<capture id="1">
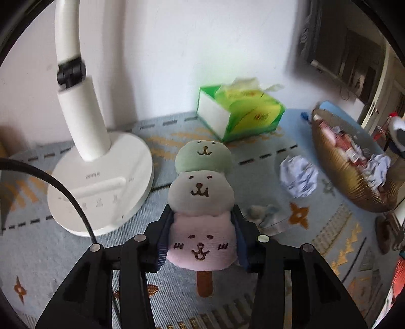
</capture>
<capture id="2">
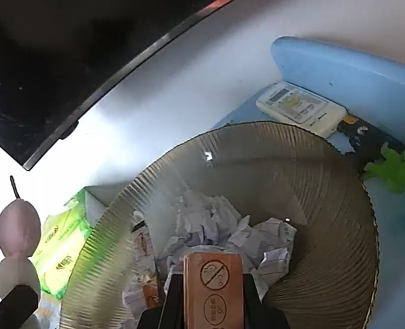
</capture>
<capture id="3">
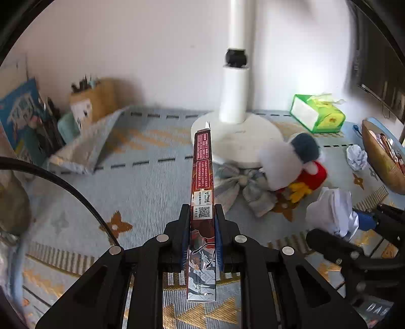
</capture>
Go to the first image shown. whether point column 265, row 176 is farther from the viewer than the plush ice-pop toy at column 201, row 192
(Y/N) Y
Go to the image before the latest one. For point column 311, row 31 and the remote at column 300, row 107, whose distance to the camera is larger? point column 311, row 31
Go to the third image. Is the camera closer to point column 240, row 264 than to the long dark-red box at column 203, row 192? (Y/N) Y
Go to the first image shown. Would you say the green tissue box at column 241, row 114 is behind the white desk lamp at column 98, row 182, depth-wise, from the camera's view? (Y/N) Y
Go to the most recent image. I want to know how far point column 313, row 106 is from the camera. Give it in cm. 25.5 centimeters
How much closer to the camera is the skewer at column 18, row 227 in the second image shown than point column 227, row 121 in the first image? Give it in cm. 2.8 centimeters
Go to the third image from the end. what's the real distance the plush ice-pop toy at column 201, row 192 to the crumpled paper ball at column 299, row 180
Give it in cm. 12.4 centimeters
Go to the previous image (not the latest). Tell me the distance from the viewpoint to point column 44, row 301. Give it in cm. 39.9 centimeters
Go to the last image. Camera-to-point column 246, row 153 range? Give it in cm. 20.7 centimeters
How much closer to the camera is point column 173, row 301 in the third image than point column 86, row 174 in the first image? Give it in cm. 5.1 centimeters
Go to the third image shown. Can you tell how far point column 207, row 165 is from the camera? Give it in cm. 13.7 centimeters
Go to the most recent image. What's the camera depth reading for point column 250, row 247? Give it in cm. 6.9 centimeters
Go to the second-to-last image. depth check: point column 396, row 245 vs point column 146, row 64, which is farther point column 146, row 64
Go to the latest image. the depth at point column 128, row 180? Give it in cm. 19.8 centimeters
